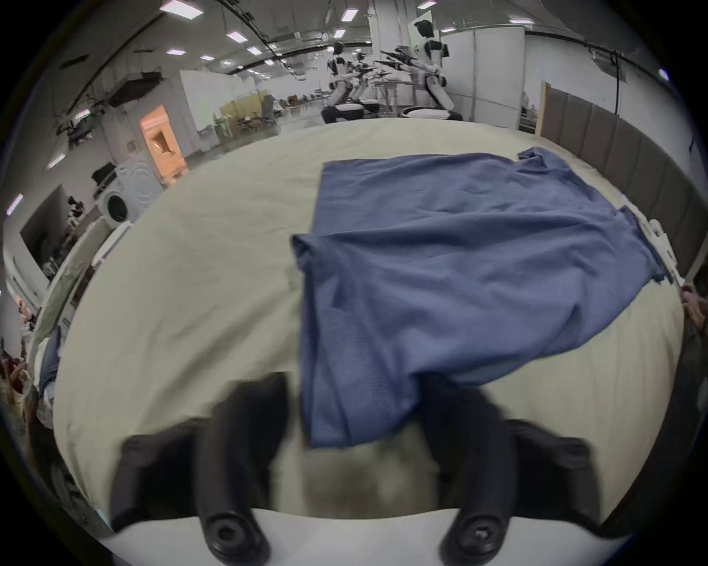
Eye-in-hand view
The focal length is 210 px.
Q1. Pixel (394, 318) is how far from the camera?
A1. 15.1cm

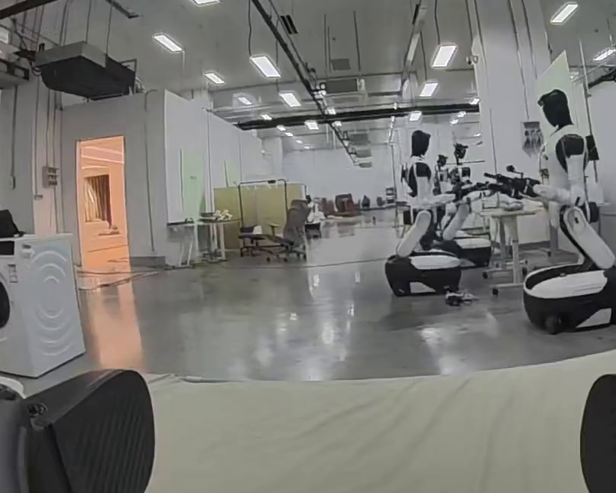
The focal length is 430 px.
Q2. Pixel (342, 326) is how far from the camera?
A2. 351.7cm

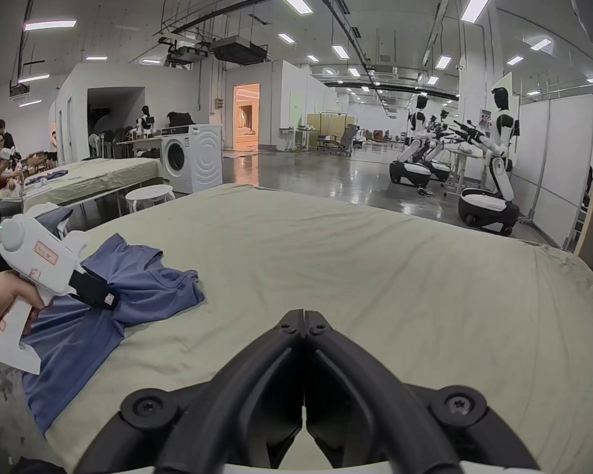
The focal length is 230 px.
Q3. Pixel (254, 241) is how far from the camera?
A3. 63.3cm

